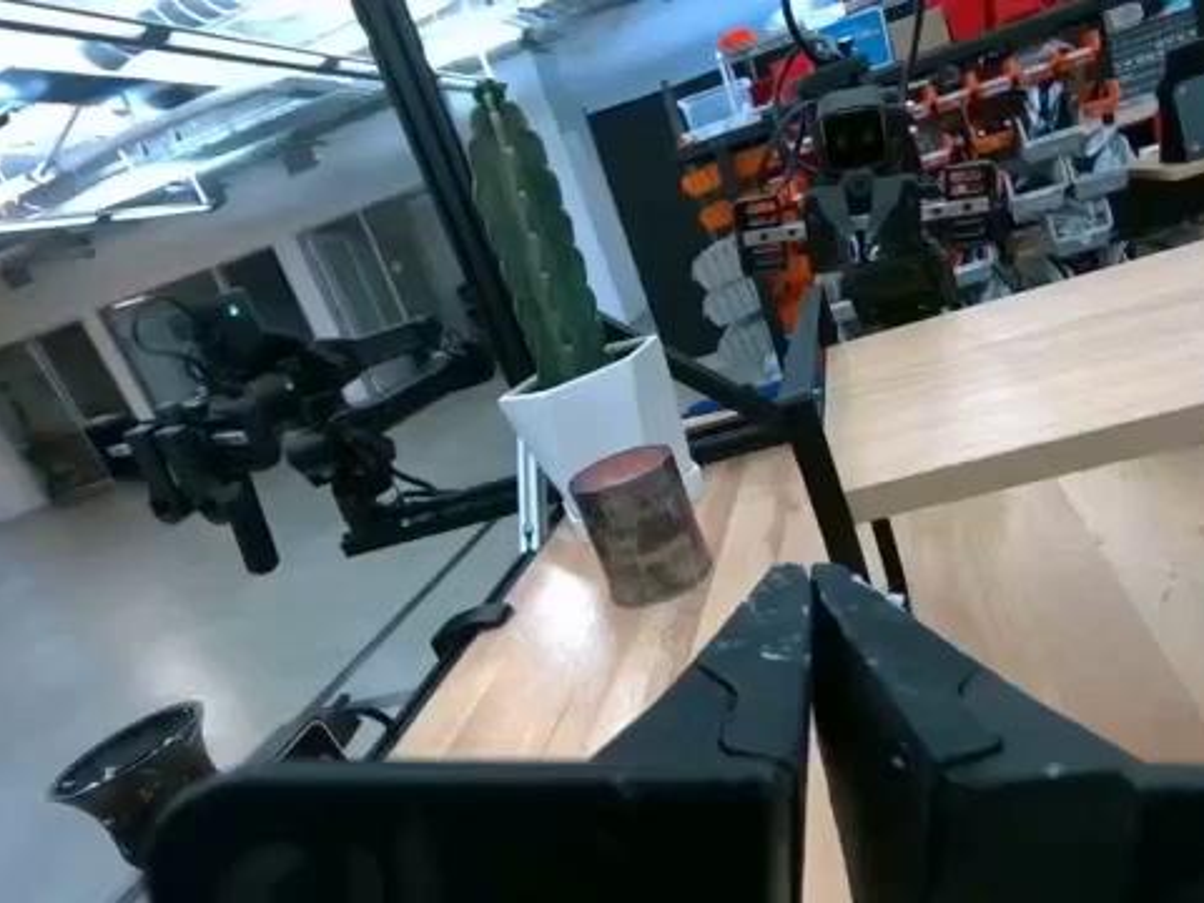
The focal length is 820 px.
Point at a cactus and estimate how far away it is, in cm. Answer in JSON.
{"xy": [525, 221], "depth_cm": 63.4}
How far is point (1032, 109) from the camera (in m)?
2.112
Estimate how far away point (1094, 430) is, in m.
0.233
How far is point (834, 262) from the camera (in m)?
0.547
